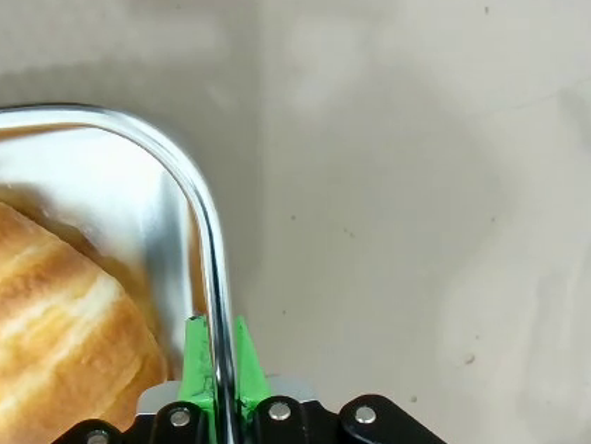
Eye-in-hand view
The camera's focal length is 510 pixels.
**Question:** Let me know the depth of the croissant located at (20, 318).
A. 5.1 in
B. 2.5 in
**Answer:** A

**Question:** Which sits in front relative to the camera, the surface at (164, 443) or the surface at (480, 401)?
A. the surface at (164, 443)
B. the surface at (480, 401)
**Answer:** A

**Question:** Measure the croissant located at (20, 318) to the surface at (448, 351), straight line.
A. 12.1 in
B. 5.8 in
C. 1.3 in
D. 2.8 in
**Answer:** B

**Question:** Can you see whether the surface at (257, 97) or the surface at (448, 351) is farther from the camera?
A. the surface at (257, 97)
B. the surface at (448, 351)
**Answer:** B

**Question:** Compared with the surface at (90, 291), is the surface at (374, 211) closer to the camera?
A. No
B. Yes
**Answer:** A

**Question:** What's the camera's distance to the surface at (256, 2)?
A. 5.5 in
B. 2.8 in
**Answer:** A

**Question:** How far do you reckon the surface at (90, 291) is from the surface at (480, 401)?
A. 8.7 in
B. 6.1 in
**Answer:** B

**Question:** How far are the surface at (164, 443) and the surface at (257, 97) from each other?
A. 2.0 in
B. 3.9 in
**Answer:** B

